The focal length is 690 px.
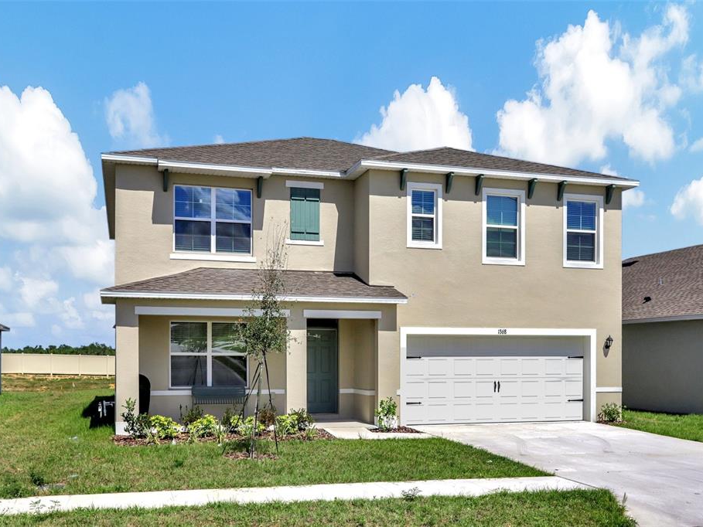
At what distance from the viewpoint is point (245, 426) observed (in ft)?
46.9

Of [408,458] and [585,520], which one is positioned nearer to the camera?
[585,520]

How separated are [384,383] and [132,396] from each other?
5668mm

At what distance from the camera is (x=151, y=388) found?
16.1m

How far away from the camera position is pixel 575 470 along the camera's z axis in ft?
38.6

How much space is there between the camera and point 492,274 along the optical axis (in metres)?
17.9

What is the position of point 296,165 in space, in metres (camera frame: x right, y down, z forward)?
(-1.43, -2.55, 17.90)

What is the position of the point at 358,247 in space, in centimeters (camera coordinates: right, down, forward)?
(18, -41, 1794)

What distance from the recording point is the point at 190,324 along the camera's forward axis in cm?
1669

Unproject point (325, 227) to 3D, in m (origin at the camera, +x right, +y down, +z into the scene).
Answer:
(-0.67, -0.95, 18.09)

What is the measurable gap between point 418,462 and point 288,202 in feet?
27.2

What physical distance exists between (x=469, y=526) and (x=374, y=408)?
312 inches

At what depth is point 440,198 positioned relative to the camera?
57.9 ft

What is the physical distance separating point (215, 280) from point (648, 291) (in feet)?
52.1

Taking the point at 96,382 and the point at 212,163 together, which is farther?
the point at 96,382

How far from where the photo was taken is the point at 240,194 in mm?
17601

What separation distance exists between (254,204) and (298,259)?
1.79 metres

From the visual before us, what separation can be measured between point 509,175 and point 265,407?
848 cm

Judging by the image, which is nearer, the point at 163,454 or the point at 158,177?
the point at 163,454

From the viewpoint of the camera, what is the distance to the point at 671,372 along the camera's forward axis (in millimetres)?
21435

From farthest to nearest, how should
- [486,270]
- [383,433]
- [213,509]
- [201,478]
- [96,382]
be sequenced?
[96,382], [486,270], [383,433], [201,478], [213,509]

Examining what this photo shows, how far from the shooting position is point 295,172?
57.7 feet

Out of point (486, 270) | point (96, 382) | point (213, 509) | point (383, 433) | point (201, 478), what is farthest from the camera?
point (96, 382)
